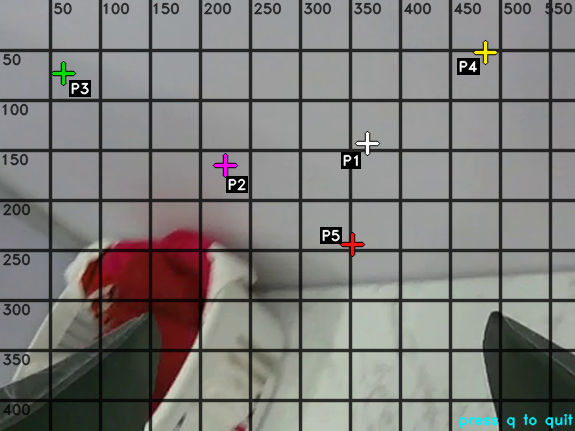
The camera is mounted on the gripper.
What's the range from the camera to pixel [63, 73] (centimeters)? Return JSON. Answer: {"result_cm": 58.1}
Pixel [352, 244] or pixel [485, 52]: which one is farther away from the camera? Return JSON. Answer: {"result": "pixel [352, 244]"}
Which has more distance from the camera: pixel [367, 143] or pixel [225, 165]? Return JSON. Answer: {"result": "pixel [225, 165]"}
